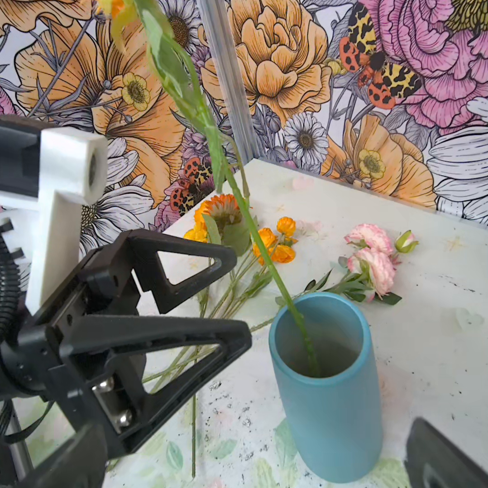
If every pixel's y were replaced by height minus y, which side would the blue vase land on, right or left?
right

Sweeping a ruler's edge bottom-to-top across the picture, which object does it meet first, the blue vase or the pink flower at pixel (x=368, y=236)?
the blue vase

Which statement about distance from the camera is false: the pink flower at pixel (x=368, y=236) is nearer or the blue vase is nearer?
the pink flower is nearer

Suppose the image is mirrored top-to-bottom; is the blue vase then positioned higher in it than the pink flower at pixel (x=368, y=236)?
yes

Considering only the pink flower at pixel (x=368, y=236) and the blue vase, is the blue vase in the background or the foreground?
the foreground

